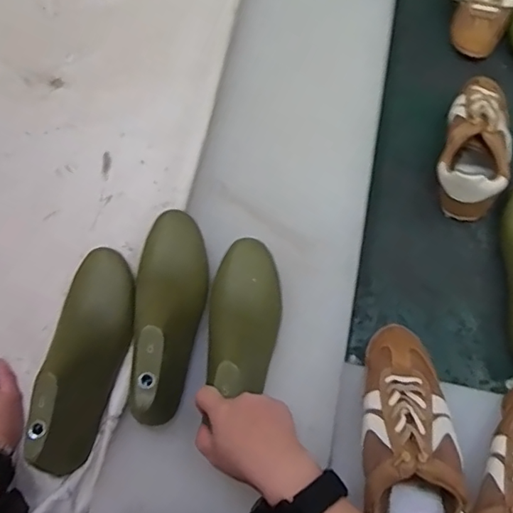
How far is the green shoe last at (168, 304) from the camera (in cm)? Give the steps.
Opposite edges: (176, 210), (163, 424)
Actual size ≈ 24.3 cm
Size in pixels = √((176 − 163)² + (424 − 210)²) = 214 px
Focal length ≈ 530 px
Depth = focal length × actual size ÷ size in pixels = 530 × 24.3 ÷ 214 = 60.2 cm
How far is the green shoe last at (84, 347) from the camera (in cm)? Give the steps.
Opposite edges: (119, 252), (40, 471)
Actual size ≈ 25.7 cm
Size in pixels = √((119 − 40)² + (471 − 252)²) = 233 px
Depth = focal length × actual size ÷ size in pixels = 530 × 25.7 ÷ 233 = 58.5 cm
